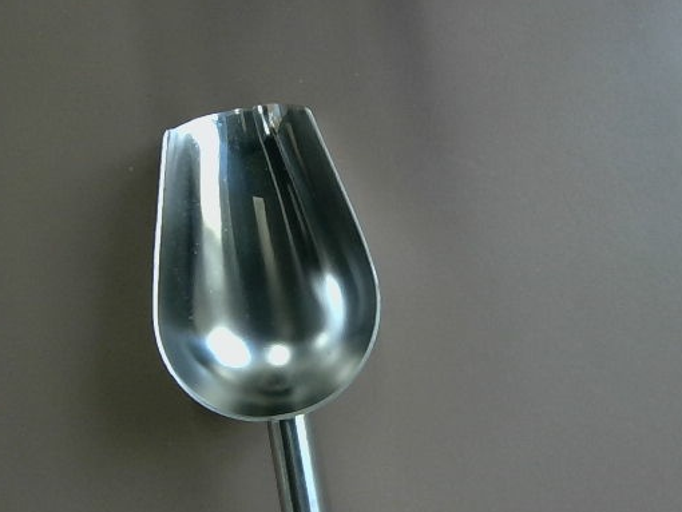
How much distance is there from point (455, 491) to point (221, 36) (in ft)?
0.81

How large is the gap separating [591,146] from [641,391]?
120 mm

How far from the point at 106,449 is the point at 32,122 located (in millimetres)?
165

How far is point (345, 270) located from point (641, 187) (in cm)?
14.9

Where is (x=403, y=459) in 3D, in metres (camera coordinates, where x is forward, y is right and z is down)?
(0.300, 0.030, 0.098)

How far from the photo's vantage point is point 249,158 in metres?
0.29

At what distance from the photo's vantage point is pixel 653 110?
30.0 centimetres

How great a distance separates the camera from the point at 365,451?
0.986 feet

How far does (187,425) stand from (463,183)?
0.585 feet

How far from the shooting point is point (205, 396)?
0.26 metres

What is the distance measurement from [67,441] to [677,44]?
1.162ft

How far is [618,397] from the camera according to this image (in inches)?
11.81

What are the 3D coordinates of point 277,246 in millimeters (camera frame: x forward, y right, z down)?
(285, -29, -4)

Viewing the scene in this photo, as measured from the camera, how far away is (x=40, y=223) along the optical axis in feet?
0.99

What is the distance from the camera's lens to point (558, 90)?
0.987 feet

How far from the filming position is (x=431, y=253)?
0.30 metres

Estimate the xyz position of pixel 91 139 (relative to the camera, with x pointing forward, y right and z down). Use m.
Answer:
(0.302, -0.123, -0.057)

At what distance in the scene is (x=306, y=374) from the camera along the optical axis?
273 mm
